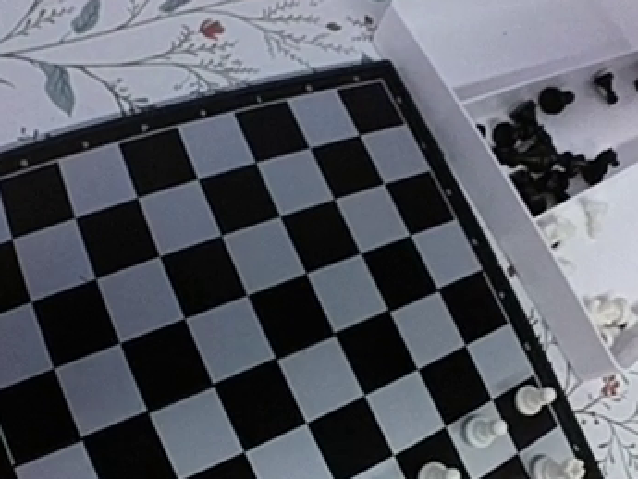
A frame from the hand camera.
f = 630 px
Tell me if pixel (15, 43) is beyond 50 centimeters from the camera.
no
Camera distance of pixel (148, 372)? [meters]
0.264 meters
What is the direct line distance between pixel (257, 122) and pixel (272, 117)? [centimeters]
0.9 centimeters
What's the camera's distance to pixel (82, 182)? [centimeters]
28.8 centimeters
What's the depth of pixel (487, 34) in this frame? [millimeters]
430 millimeters
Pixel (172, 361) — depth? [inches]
10.6 inches
